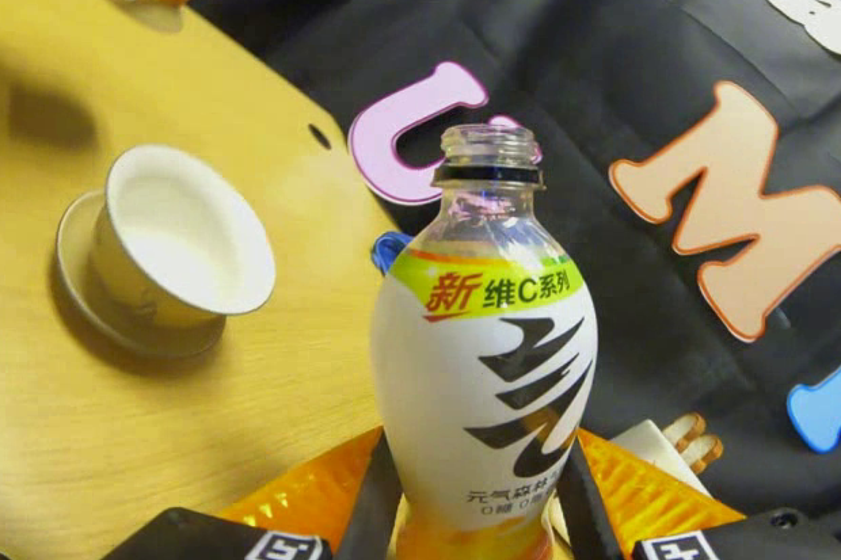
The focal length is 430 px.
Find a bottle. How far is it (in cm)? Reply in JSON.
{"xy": [486, 317], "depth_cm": 8.8}
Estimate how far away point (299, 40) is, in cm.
77.6
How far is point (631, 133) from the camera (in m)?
0.675
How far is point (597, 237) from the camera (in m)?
0.659
